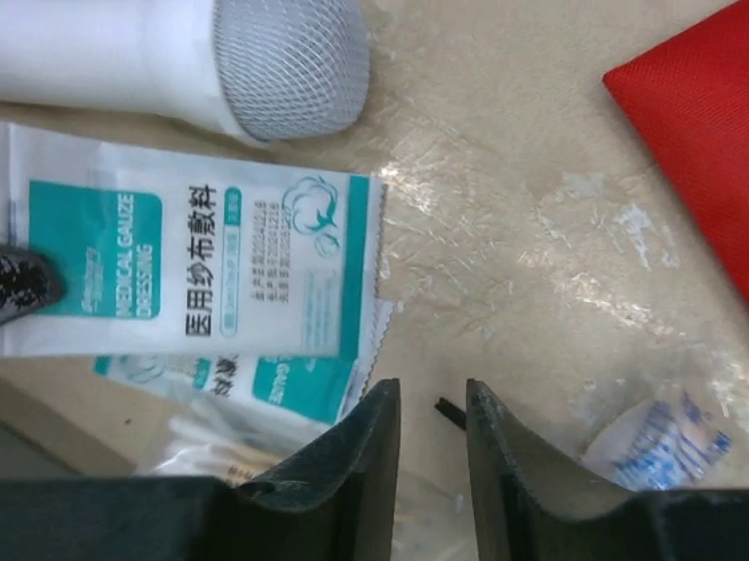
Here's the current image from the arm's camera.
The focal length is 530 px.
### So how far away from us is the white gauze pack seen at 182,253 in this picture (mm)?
155 mm.

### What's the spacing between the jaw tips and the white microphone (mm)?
96 mm.

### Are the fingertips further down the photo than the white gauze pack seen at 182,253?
Yes.

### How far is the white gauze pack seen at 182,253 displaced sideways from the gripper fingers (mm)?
75 mm left.

